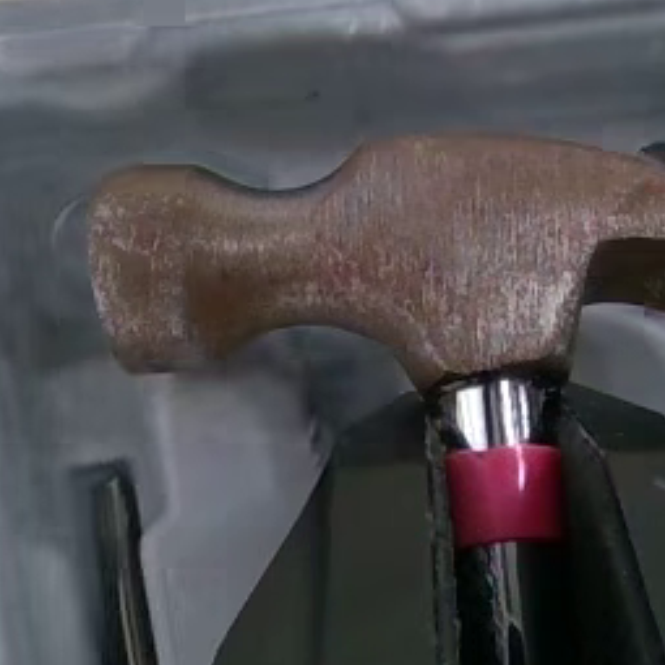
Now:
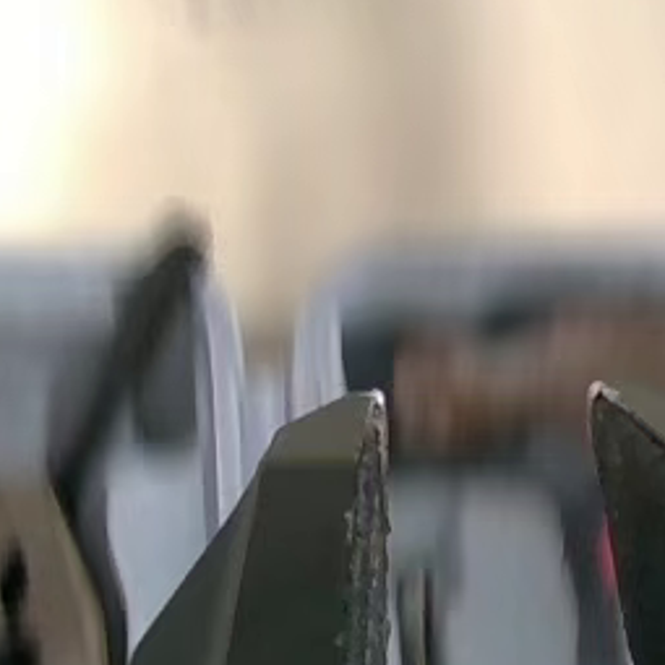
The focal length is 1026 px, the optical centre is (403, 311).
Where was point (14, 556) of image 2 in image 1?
out of view
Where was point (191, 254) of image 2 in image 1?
out of view
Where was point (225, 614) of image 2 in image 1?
on the gripper
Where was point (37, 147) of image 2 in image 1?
out of view
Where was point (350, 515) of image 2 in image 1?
on the gripper
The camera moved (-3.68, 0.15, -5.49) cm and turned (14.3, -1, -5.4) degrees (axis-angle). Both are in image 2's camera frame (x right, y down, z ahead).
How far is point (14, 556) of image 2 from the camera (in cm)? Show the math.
Match in image 1: out of view, so can't triangulate
Depth by eye: about 14.6 cm
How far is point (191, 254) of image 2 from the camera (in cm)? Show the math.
Match in image 1: out of view, so can't triangulate
Depth by eye: about 15.4 cm
